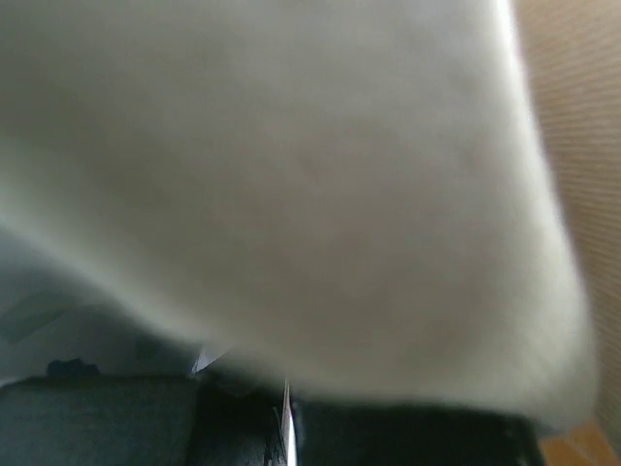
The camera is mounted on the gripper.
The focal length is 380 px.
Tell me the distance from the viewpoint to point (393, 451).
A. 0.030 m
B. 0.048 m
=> A.
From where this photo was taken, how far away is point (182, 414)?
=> 0.032 m
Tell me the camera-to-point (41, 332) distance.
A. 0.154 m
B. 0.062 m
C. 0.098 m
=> B.
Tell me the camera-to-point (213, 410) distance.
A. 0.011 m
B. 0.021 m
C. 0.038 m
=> C.
